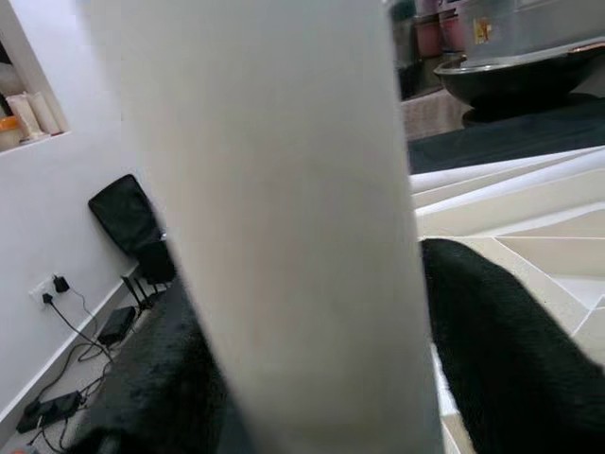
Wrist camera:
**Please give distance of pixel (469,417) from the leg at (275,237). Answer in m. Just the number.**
0.051

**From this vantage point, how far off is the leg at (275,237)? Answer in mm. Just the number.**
54

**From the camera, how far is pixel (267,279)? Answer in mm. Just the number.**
55

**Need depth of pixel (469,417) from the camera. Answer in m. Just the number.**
0.071

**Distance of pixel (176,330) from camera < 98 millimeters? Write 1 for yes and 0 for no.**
1

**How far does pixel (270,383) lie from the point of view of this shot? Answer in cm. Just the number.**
6.1

